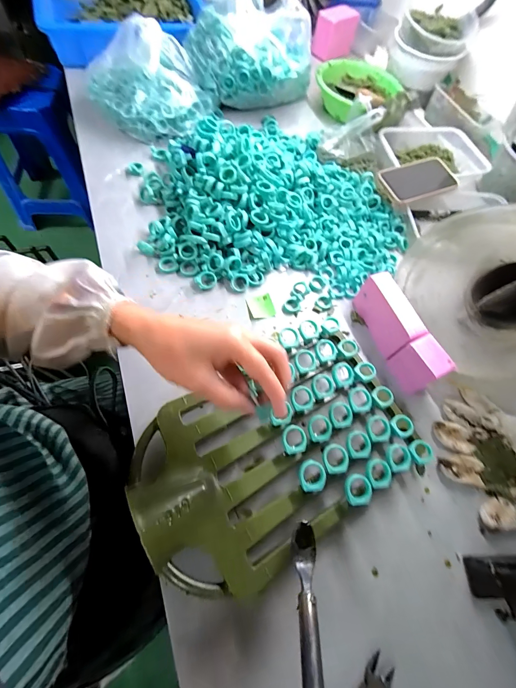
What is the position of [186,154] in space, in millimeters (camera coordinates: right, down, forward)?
(-119, -319, 501)

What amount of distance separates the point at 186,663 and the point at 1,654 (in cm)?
15.7

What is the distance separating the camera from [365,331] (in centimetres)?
47.1

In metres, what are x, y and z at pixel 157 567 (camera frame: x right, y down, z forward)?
(-0.091, 0.201, 0.282)

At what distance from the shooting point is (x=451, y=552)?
1.184 feet

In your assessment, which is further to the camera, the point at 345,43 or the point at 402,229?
the point at 345,43

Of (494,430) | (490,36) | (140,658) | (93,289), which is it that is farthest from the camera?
(140,658)

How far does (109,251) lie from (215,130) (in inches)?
11.16

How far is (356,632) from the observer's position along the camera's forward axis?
1.039 ft

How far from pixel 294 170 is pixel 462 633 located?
66.6cm

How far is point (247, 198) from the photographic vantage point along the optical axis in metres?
0.480

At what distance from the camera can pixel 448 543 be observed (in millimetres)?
364

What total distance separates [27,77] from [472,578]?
179.7cm

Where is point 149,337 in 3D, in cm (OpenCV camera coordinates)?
(-9.1, -0.6, 25.6)

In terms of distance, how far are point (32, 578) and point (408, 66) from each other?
1.091 metres

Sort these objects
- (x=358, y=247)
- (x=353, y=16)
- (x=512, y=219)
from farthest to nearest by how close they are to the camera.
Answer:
(x=353, y=16), (x=358, y=247), (x=512, y=219)

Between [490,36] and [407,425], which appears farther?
[490,36]

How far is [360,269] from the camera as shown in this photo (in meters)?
0.501

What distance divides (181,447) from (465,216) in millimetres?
428

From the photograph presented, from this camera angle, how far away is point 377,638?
12.42 inches

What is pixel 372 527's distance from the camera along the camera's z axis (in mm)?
360

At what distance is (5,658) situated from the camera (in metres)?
0.208

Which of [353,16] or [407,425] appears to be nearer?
[407,425]
